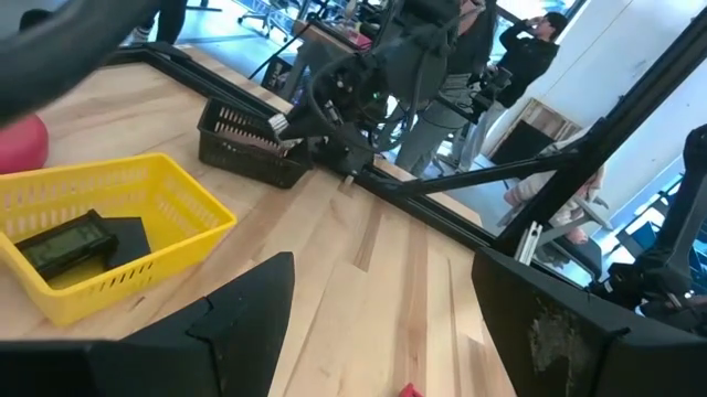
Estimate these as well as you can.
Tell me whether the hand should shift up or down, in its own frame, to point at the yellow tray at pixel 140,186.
down
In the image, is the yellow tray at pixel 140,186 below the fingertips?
no
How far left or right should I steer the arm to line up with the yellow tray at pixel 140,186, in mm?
222 mm to the left
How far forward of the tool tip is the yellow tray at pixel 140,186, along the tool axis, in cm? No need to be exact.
24 cm
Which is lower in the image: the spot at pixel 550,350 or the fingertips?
the spot at pixel 550,350
